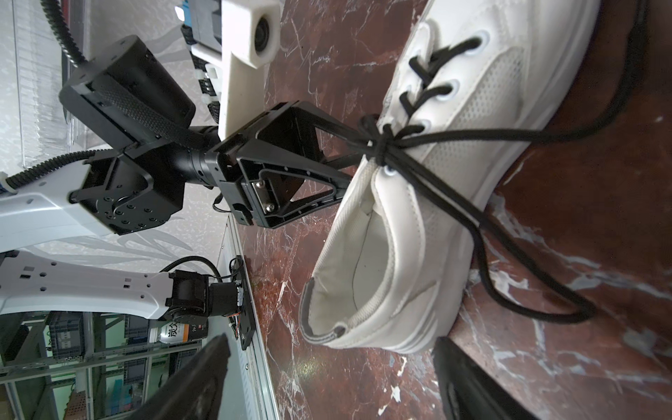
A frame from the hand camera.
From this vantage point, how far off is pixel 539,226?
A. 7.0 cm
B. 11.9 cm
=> B.
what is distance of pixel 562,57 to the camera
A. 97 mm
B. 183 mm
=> A.
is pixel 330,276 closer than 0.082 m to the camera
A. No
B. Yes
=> A.
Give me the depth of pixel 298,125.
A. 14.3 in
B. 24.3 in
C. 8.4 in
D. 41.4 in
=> C.
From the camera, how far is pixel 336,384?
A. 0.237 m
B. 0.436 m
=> A.
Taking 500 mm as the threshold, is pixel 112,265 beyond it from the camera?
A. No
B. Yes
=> B.
